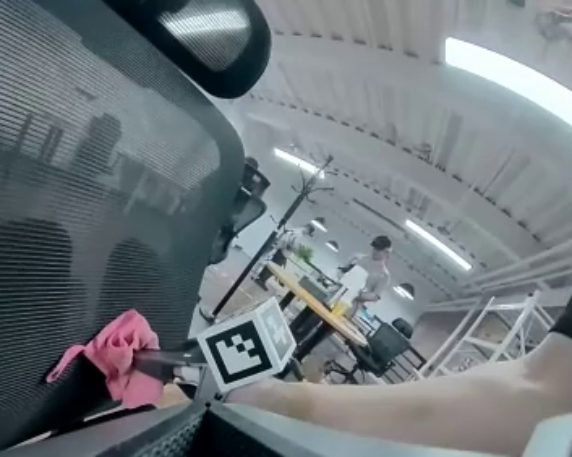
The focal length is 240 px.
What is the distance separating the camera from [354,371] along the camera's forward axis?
2.963 meters

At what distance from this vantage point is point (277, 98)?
14.103ft

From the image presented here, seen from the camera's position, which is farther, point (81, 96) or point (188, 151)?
point (188, 151)

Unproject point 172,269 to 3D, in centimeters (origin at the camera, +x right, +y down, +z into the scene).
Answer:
(-15.7, 5.4, 31.4)

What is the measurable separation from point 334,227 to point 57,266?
18.383 ft

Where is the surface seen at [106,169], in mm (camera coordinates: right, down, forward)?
(-172, -70, 204)

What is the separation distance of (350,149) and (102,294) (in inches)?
159.11

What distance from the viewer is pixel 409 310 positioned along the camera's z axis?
5.263 metres

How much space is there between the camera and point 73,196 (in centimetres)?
17.1

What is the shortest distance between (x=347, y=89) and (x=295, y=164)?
6.224 ft

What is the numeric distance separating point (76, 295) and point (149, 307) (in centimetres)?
11.3

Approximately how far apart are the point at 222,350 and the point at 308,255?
1931 mm

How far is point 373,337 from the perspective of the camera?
3.202 m

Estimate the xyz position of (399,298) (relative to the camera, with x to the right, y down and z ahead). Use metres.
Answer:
(2.585, 1.443, 5.429)

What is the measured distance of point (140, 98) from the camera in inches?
9.28

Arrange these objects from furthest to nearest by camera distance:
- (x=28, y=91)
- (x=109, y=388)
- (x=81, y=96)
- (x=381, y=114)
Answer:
1. (x=381, y=114)
2. (x=109, y=388)
3. (x=81, y=96)
4. (x=28, y=91)

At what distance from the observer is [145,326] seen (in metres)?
0.251

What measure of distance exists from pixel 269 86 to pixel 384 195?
9.440 feet

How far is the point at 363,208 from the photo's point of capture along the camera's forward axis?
542.1 centimetres

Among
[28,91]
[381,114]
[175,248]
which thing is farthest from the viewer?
[381,114]

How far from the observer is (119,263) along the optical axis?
8.87 inches
